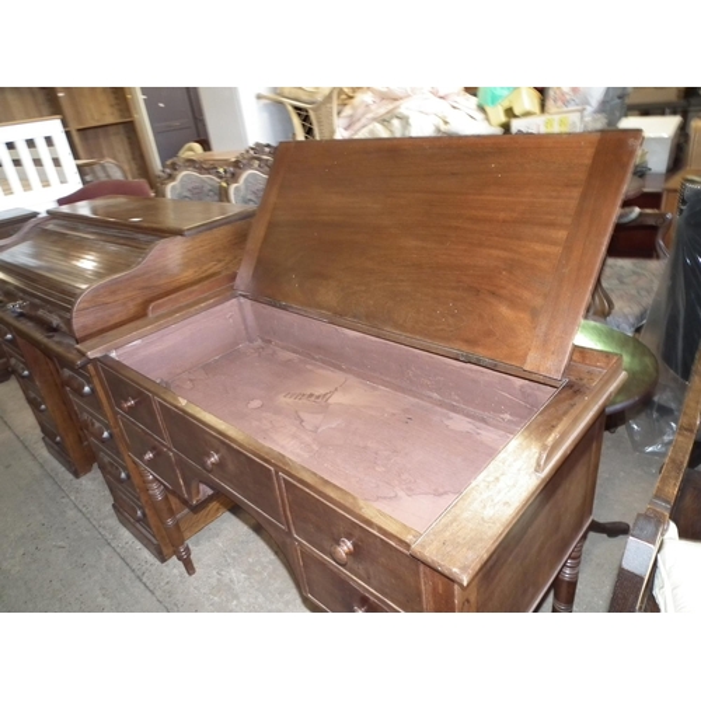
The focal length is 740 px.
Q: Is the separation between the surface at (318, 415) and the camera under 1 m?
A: no
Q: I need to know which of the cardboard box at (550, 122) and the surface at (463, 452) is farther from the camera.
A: the cardboard box at (550, 122)
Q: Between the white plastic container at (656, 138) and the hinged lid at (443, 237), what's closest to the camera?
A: the hinged lid
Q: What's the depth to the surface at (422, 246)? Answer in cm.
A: 180.5 cm
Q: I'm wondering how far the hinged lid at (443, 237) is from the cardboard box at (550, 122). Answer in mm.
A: 1934 mm
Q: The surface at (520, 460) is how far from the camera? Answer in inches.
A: 59.3 in
